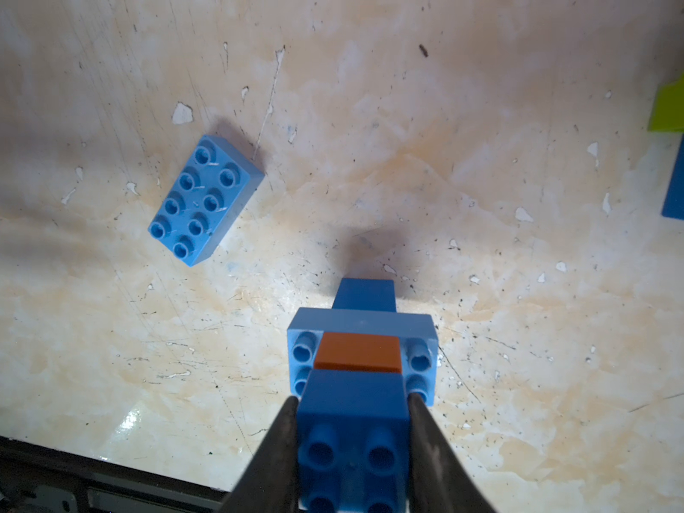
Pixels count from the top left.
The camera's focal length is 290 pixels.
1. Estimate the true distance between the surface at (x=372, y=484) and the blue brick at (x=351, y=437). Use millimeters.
12
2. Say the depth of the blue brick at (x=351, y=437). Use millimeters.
77
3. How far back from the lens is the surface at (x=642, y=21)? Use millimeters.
125
